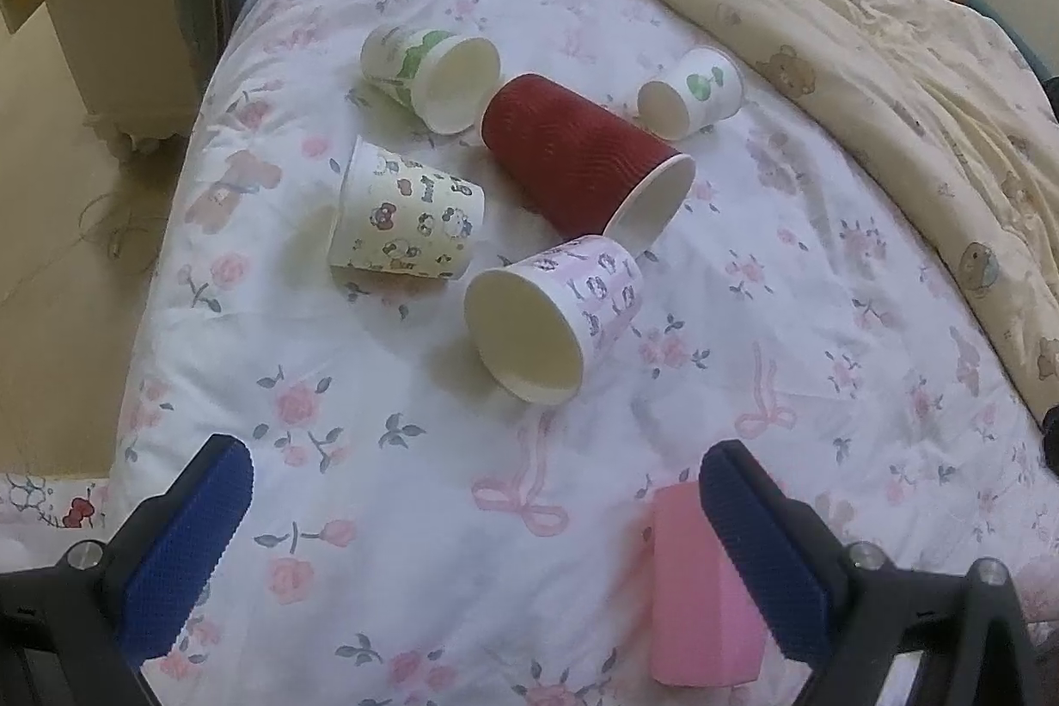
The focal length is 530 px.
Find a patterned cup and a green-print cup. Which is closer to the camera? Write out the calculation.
Patterned cup: pixel (545, 318), depth: about 22.4 cm
Green-print cup: pixel (439, 74), depth: about 31.6 cm
Compare the depths: 22.4 < 31.6
Closer: patterned cup
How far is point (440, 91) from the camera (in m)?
0.326
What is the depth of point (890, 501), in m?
0.259
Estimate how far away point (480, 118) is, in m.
0.358
